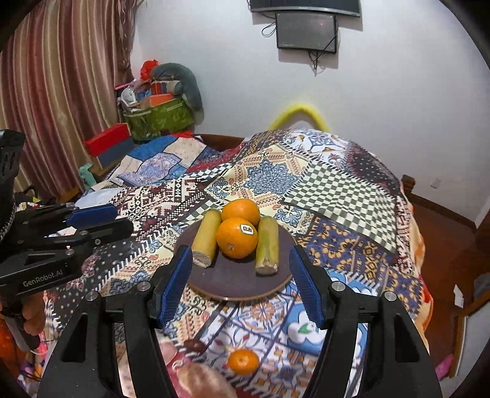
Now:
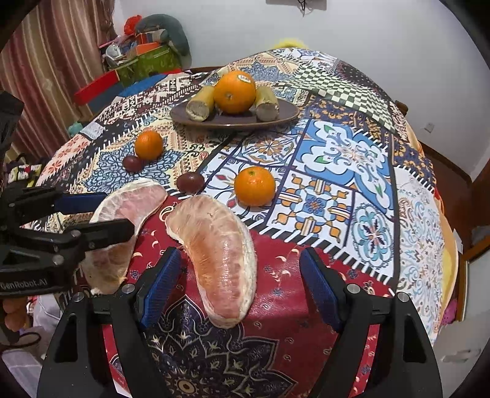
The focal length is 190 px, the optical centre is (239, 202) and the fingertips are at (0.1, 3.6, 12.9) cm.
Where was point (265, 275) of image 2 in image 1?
out of view
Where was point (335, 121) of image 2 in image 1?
[333, 262]
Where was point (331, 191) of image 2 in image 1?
[303, 361]
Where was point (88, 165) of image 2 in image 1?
[101, 287]
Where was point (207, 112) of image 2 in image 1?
[209, 261]
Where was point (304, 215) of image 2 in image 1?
[277, 381]
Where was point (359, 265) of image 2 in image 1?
out of view
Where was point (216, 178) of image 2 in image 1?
[214, 343]
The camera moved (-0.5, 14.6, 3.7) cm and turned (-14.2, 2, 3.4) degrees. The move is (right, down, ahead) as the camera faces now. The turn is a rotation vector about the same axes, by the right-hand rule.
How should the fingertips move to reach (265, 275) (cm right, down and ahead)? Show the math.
In image 1: out of view, so can't triangulate
Estimated depth ~ 11.8 cm
Right of the camera ~ 1.7 cm
Down from the camera ~ 4.8 cm
Offset = (right, down, depth) - fingertips = (1.7, 4.8, 11.8) - (0.1, 3.6, 12.9) = (1.6, 1.2, -1.1) cm
Between the fingers? yes
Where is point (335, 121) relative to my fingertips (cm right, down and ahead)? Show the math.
In image 1: (333, 262)
Lens distortion: too large to triangulate
Estimated depth ~ 25.4 cm
Right of the camera ~ 15.2 cm
Down from the camera ~ -12.9 cm
Offset = (right, down, depth) - fingertips = (15.2, -12.9, 25.4) - (0.1, 3.6, 12.9) = (15.1, -16.5, 12.5) cm
Between the fingers? no
